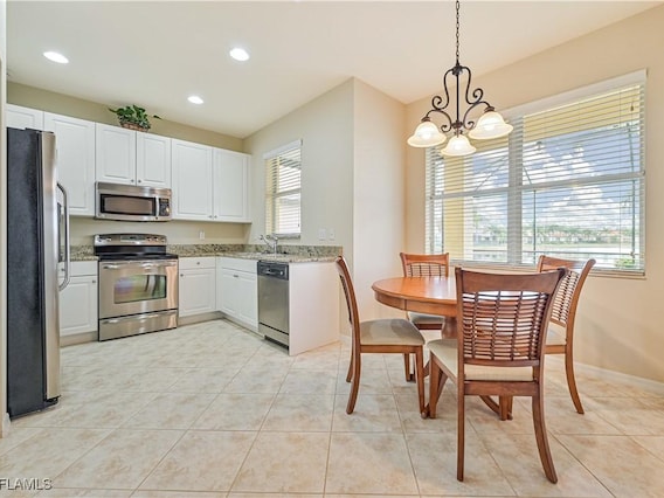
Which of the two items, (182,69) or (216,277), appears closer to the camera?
(182,69)

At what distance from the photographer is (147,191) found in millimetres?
3899

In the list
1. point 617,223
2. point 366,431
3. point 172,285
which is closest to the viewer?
point 366,431

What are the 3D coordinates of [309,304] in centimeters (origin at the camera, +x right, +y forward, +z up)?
(-22, 309, -57)

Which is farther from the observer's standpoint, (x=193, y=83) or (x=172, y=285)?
(x=172, y=285)

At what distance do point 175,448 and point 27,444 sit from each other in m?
0.80

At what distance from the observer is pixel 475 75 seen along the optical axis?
3.02 m

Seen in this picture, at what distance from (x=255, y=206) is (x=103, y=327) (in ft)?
8.00

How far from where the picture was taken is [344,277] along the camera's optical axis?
74.2 inches

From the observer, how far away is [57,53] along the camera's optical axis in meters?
2.82

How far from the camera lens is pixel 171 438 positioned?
5.62 ft

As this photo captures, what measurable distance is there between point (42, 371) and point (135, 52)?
8.68 feet

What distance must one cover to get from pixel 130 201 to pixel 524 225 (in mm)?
4391

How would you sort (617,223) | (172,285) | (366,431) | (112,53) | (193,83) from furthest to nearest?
1. (172,285)
2. (193,83)
3. (112,53)
4. (617,223)
5. (366,431)

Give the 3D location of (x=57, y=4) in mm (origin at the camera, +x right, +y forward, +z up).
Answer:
(-1947, 2241, 1745)

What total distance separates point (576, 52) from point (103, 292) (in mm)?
5111

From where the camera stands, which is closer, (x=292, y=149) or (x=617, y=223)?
(x=617, y=223)

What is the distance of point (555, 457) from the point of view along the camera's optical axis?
1.47 meters

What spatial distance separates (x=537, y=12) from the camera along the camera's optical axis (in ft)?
7.05

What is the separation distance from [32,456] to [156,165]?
3285 mm

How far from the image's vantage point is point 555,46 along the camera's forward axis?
8.23 ft

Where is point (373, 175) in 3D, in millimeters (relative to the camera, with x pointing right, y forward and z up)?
(465, 3303, 803)

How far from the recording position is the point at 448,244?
333cm
